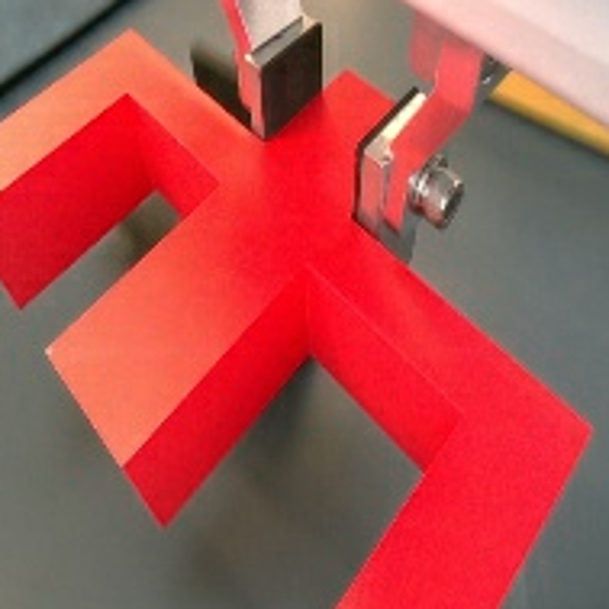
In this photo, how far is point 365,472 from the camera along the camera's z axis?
0.20 metres

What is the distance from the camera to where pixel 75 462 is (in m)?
0.21

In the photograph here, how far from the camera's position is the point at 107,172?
167 mm

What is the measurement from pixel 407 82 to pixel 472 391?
9.81 inches

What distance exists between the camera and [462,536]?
0.10m

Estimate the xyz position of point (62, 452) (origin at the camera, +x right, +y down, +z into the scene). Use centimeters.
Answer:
(-10.4, 4.8, 21.3)

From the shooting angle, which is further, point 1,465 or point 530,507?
point 1,465

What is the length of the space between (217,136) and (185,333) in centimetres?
5.3

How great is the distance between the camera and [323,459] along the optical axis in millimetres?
206

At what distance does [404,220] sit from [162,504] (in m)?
0.08

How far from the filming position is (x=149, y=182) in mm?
183

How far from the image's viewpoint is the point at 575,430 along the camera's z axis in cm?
10.5

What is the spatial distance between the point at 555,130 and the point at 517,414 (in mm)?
233

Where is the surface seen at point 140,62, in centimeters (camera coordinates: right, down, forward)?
(-5.4, -6.0, 16.7)

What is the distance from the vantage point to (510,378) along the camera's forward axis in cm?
11.1

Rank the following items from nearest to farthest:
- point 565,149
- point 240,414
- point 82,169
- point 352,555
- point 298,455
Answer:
point 240,414
point 82,169
point 352,555
point 298,455
point 565,149

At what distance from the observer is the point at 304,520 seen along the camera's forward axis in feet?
0.64

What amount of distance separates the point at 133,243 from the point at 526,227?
208 mm

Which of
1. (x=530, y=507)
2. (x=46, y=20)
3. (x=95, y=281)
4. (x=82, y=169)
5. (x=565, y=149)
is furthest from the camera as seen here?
(x=46, y=20)

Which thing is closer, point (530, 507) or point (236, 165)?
point (530, 507)

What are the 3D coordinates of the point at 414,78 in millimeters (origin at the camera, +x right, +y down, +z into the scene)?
(70, -109, 327)

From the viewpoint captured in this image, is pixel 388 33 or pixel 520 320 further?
pixel 388 33

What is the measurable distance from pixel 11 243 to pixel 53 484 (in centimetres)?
9.1
